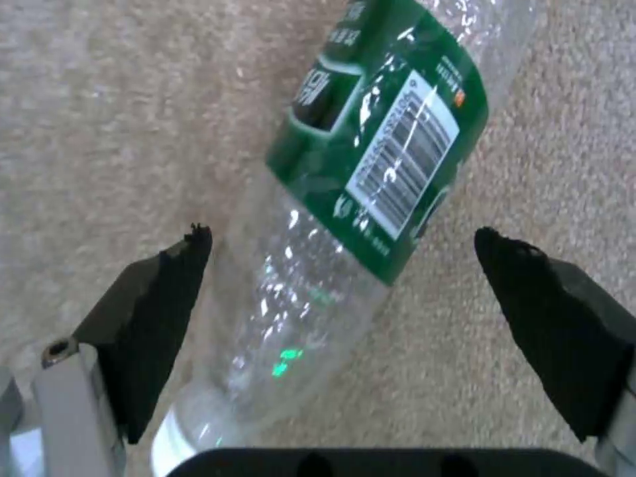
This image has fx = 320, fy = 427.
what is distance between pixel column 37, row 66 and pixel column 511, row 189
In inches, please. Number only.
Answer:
8.5
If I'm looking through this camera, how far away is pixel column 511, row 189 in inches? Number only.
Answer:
6.0
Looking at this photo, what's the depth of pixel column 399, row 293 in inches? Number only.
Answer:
6.0
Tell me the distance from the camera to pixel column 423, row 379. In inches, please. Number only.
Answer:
6.1
